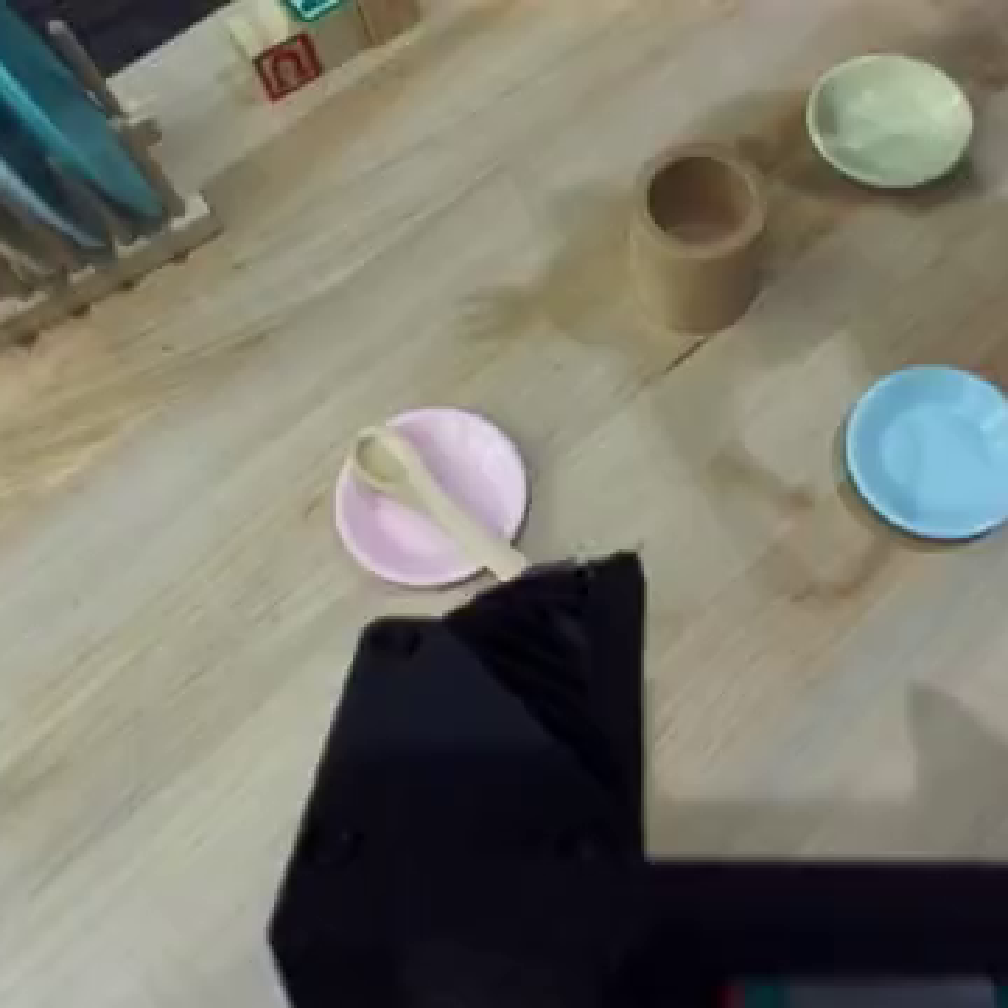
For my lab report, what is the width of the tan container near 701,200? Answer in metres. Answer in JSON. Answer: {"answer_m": 0.052}
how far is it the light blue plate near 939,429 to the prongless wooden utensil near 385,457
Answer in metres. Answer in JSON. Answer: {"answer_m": 0.236}
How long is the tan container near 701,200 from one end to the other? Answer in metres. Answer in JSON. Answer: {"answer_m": 0.078}
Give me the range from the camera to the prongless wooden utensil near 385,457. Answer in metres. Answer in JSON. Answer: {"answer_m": 0.424}
